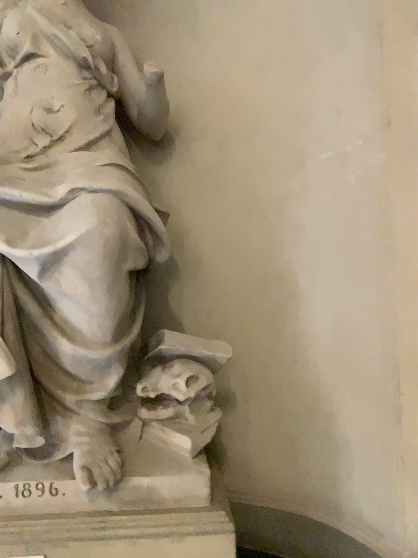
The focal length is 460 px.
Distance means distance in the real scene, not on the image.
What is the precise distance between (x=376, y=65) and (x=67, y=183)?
1498mm

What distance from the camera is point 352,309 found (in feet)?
7.48

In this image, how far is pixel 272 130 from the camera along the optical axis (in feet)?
9.04

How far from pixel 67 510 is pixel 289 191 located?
1931 mm

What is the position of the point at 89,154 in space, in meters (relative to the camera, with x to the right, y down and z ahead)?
(-0.56, -0.57, 2.14)

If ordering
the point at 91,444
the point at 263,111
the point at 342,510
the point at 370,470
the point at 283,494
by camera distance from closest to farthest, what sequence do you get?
the point at 91,444 → the point at 370,470 → the point at 342,510 → the point at 283,494 → the point at 263,111

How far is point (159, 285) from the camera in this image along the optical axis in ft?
9.68

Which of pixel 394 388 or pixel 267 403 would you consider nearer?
pixel 394 388

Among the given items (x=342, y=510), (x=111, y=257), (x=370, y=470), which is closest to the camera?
(x=111, y=257)

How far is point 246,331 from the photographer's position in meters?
2.76

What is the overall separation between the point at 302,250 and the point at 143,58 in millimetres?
1733

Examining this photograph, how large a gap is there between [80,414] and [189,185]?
158 cm

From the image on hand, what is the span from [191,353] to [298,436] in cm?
83

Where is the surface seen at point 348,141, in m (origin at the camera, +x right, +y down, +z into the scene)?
(0.70, -0.68, 2.34)

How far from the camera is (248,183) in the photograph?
2812 mm

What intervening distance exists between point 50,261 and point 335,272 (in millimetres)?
1418

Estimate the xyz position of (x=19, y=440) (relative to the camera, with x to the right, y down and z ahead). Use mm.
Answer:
(-743, 636, 1810)

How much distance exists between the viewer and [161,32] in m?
3.09

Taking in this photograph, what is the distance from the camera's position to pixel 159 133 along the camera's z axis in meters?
2.72

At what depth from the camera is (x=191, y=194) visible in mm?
2951

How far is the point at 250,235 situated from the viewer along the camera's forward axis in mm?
2779

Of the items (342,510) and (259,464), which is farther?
(259,464)

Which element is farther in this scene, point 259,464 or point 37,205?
point 259,464
